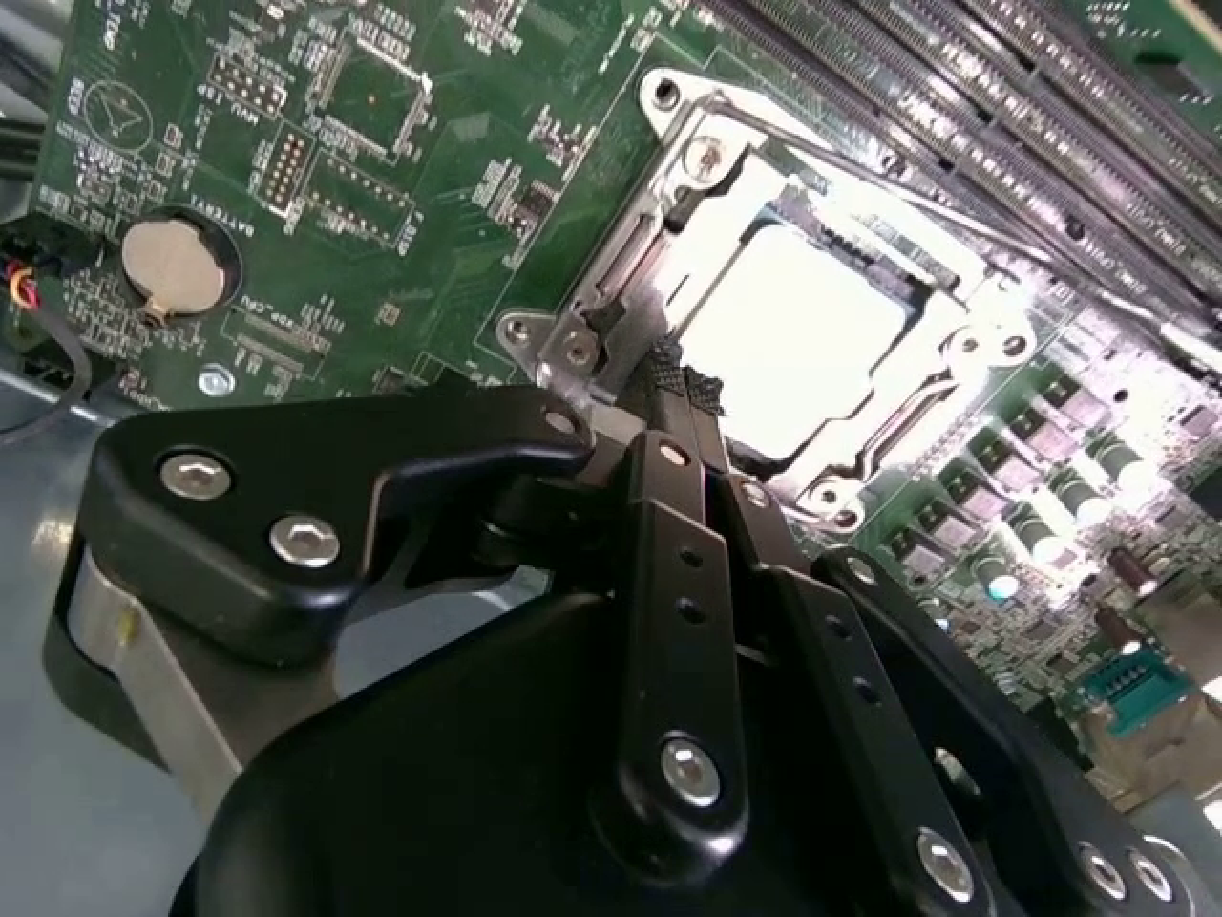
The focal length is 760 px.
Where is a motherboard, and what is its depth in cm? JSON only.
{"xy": [346, 199], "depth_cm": 15.0}
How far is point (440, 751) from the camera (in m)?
0.06
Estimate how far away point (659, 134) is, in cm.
14.2
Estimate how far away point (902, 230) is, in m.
0.15
